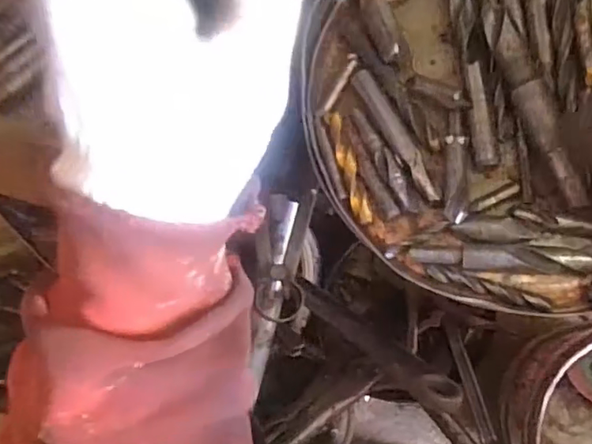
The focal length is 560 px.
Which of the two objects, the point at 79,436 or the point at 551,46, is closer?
the point at 79,436

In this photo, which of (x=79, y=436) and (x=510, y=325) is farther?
(x=510, y=325)

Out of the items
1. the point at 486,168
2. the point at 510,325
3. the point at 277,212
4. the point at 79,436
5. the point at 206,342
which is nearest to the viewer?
the point at 79,436

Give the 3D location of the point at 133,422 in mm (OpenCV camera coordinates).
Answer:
(-61, 77, 221)

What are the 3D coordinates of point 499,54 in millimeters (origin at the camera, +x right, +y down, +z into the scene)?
(96, -79, 255)

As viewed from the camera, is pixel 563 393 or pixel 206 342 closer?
pixel 206 342

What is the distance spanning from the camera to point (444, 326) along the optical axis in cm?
56.7

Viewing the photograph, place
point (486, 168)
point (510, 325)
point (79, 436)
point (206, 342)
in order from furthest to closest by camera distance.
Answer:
point (510, 325)
point (486, 168)
point (206, 342)
point (79, 436)

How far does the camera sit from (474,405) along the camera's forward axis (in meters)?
0.530

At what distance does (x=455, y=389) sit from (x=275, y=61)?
24.4 centimetres

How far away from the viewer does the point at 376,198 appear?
263mm

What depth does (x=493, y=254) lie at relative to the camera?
0.238 meters

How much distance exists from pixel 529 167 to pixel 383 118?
0.073 metres

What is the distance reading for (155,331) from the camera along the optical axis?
219 mm

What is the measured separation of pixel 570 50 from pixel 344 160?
0.117 metres

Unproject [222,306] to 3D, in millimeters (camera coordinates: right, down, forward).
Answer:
(-31, 36, 244)

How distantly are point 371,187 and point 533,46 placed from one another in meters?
0.103

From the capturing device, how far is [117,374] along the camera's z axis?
21.6cm

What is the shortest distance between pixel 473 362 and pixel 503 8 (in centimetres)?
38.5

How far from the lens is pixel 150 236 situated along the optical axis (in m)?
0.201

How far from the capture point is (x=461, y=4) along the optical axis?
0.273 m

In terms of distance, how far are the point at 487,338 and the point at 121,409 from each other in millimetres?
427

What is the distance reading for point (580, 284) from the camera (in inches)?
9.27
